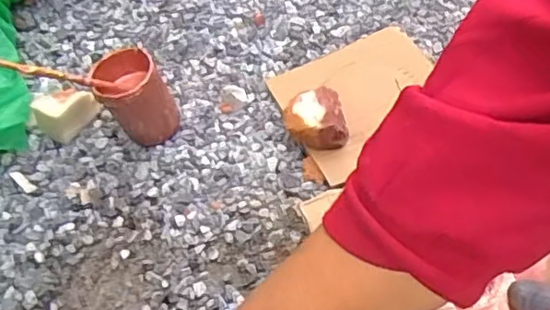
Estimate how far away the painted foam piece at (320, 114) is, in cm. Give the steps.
Edge pixels: (283, 118), (345, 118)
Physical size ≈ 5.6 cm
Apparent size = 345 - 283 = 62 px
Focal length ≈ 580 px
Distance = focal length × physical size / apparent size = 580 × 5.6 / 62 = 52.4 cm
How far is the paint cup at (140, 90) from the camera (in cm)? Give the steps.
Edge pixels: (112, 52), (163, 144)
Physical size ≈ 9.5 cm
Apparent size = √((163 - 112)² + (144 - 52)²) = 105 px
Distance = focal length × physical size / apparent size = 580 × 9.5 / 105 = 52.5 cm
